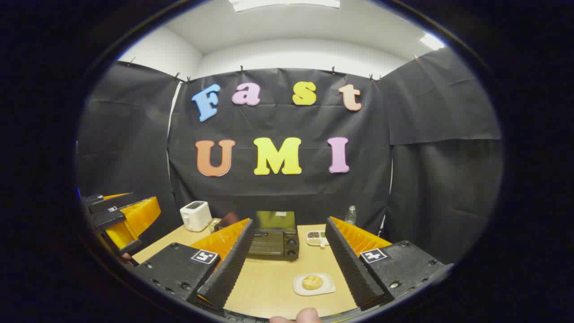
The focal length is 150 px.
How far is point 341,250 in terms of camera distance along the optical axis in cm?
9.0

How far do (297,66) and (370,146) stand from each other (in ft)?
3.42

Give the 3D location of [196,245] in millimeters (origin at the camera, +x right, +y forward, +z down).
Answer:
(-71, 76, 71)

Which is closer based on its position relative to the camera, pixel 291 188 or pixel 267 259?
pixel 267 259

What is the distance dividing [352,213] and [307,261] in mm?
364

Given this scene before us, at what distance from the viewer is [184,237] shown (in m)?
0.57

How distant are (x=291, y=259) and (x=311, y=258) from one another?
0.299ft

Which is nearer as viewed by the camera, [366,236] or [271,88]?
[366,236]

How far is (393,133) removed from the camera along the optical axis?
92.7 cm

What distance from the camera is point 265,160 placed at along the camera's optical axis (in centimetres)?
106.4

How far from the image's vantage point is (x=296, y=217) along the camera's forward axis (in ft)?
3.37

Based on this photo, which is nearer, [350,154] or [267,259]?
[267,259]

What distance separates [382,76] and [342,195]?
1.51m

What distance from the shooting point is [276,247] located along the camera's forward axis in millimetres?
502

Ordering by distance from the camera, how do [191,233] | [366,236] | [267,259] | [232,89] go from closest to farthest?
[366,236] < [267,259] < [191,233] < [232,89]

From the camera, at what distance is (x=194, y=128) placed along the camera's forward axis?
2.985 ft

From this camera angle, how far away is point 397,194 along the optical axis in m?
0.85

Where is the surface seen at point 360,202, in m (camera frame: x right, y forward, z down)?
(0.580, 1.011, 0.340)

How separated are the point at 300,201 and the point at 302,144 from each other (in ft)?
1.62

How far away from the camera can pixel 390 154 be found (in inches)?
38.95

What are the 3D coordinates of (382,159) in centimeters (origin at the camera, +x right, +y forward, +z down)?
(78.5, 100.0, -4.6)

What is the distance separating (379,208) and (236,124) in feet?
4.64

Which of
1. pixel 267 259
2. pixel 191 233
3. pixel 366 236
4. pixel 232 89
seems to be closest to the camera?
pixel 366 236
